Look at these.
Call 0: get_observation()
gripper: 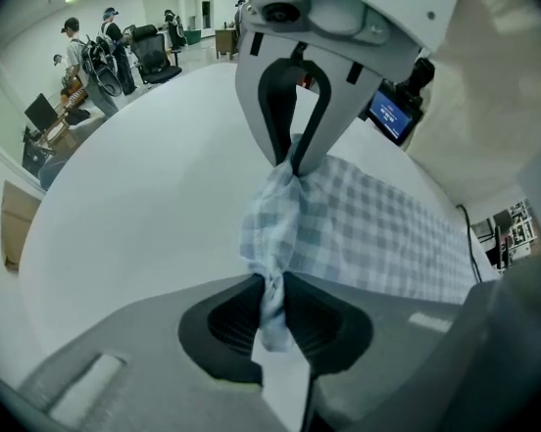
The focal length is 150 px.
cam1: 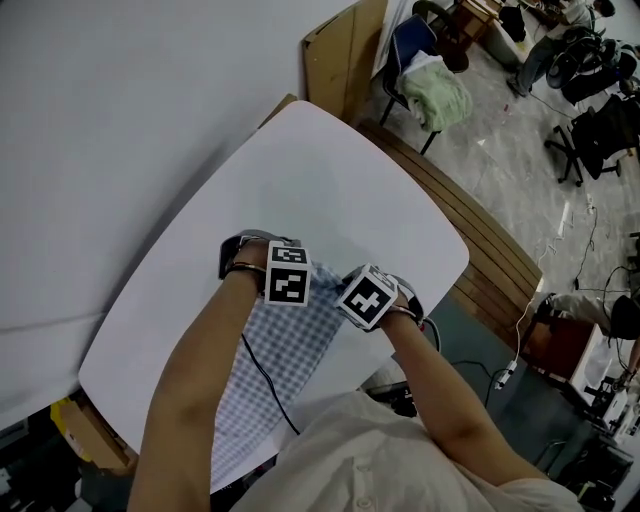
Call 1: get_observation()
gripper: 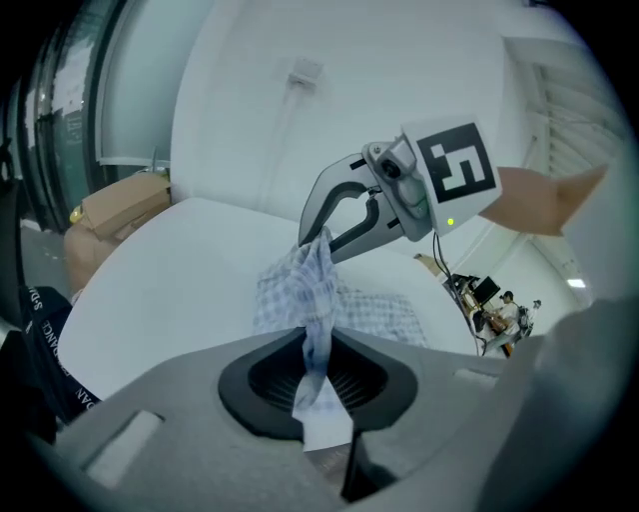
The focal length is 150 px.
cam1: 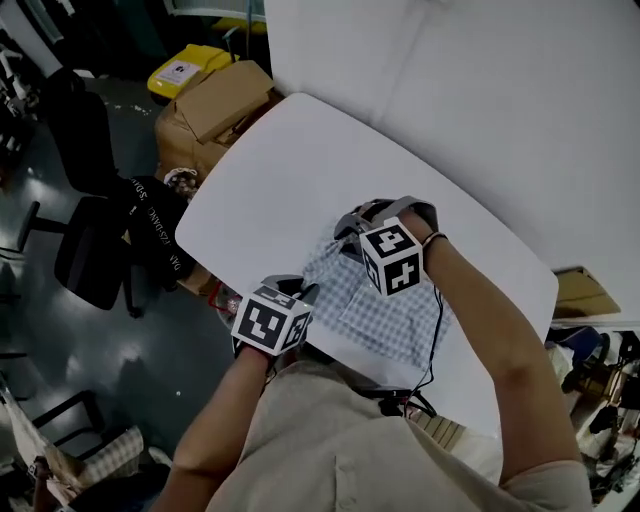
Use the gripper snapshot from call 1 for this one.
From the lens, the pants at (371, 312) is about thirty-two centimetres away.
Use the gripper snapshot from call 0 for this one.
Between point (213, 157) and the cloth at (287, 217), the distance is ten centimetres.
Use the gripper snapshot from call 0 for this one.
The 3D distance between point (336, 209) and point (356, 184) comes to four centimetres.
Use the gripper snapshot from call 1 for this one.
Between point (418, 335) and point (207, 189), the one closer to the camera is point (418, 335).
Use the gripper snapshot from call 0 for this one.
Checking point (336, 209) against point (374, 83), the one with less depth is point (374, 83).
